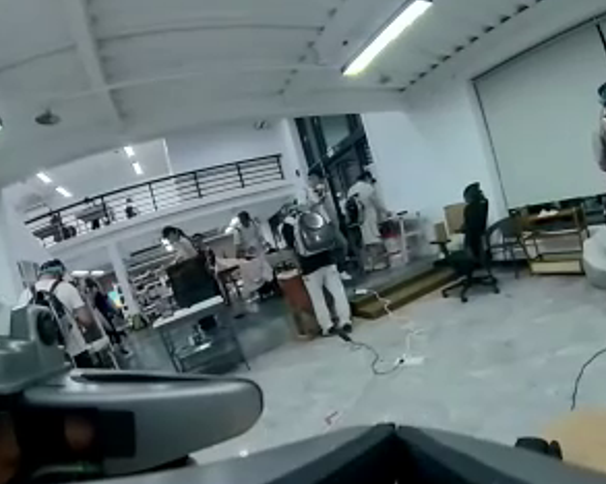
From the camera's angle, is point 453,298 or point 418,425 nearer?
point 418,425

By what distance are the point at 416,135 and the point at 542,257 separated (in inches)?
103.05

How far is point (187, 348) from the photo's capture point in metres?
3.227

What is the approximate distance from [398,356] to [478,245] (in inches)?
55.60

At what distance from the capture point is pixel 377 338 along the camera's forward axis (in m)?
2.698

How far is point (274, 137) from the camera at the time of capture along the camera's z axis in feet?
20.006

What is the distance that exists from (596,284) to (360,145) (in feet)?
14.521

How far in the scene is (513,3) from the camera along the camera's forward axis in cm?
231.9

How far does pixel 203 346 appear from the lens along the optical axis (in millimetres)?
3248

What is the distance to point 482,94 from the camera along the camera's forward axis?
3.428 meters

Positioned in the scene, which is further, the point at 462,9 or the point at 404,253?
the point at 404,253

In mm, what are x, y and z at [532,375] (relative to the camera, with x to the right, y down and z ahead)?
(1202, 719, 1273)

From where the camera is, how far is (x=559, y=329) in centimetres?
155.4

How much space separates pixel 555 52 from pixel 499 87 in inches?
32.24

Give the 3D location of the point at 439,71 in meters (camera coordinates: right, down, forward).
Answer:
(1.693, -2.372, 3.730)

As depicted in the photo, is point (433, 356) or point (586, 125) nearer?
point (433, 356)

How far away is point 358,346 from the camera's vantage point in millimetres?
2654
